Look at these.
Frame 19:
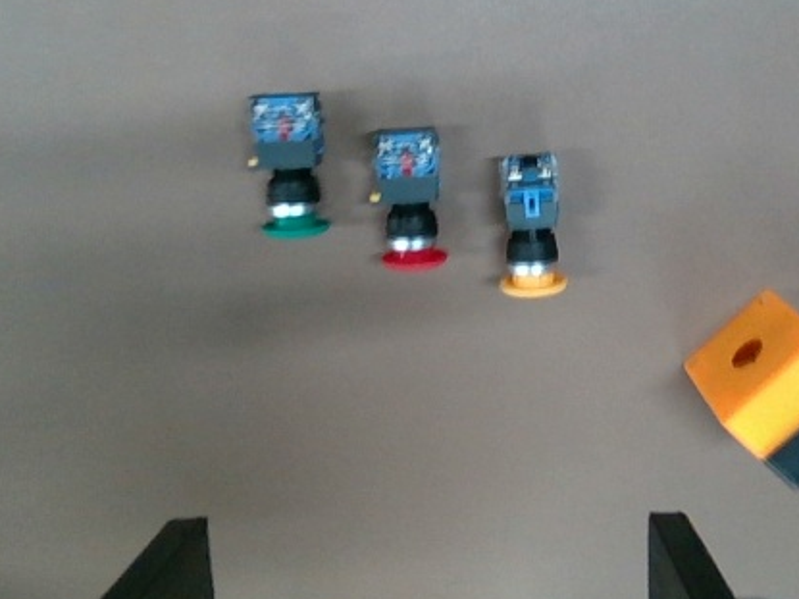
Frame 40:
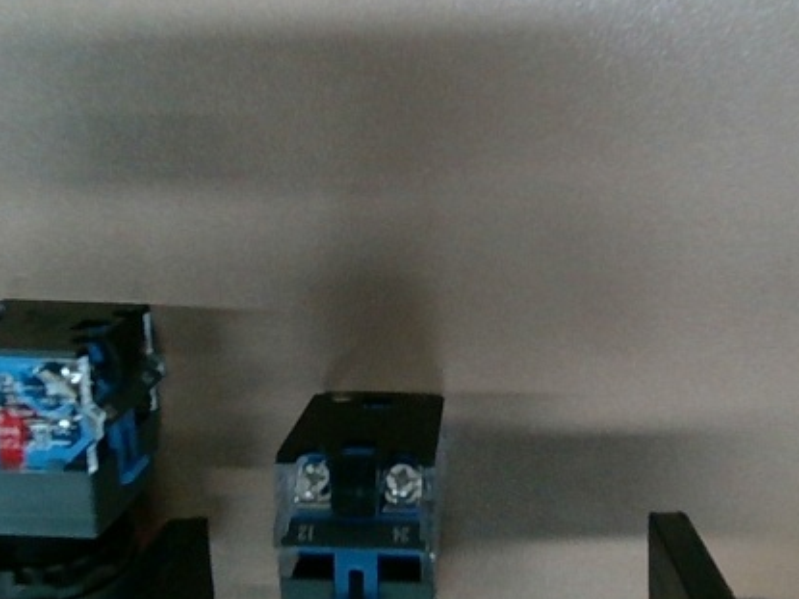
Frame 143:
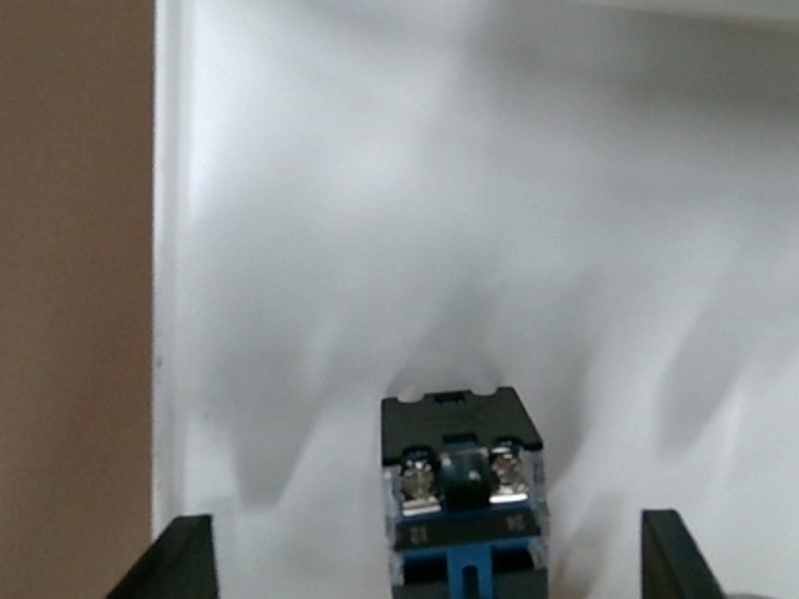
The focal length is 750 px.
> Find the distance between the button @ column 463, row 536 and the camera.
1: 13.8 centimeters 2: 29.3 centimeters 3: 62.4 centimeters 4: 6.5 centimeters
1
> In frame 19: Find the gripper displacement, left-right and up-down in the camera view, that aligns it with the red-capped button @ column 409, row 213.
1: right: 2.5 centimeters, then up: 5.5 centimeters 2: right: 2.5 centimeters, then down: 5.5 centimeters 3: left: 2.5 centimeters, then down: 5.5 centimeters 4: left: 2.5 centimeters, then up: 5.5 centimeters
4
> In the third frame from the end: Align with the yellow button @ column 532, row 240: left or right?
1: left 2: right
2
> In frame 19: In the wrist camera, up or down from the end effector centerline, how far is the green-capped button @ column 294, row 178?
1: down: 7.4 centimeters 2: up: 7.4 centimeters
2
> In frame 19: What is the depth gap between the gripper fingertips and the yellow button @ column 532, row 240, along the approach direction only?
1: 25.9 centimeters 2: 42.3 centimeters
1
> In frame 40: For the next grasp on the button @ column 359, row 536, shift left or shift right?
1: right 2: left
2
